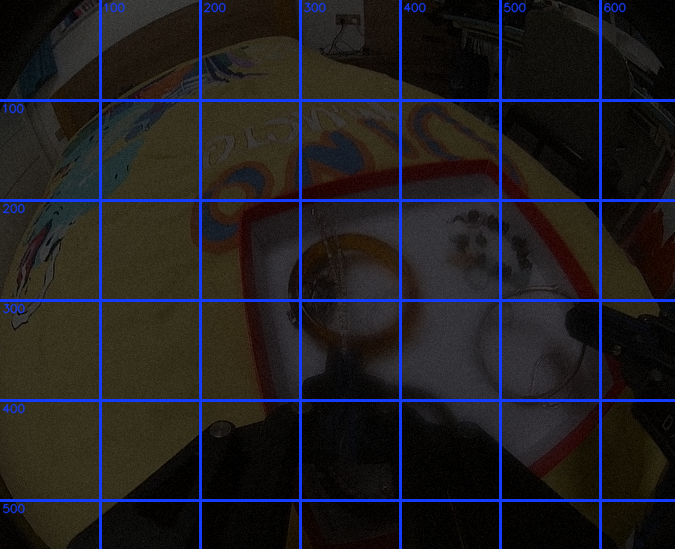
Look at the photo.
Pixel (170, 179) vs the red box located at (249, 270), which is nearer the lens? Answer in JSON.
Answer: {"result": "red box located at (249, 270)"}
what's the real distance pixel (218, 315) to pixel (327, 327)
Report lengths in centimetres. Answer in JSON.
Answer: {"result_cm": 7.3}
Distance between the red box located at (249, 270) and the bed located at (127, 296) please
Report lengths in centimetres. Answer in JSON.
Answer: {"result_cm": 13.3}
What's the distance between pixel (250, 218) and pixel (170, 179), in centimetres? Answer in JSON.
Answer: {"result_cm": 19.9}
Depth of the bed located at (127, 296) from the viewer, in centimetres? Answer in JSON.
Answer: {"result_cm": 16.5}
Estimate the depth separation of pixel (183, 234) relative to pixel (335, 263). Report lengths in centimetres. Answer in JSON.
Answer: {"result_cm": 3.7}
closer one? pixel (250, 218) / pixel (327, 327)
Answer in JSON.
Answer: {"result": "pixel (327, 327)"}
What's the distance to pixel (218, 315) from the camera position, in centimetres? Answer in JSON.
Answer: {"result_cm": 15.3}
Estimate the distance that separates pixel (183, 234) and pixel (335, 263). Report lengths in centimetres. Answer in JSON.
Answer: {"result_cm": 14.4}
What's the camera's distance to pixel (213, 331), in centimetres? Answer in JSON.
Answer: {"result_cm": 14.7}
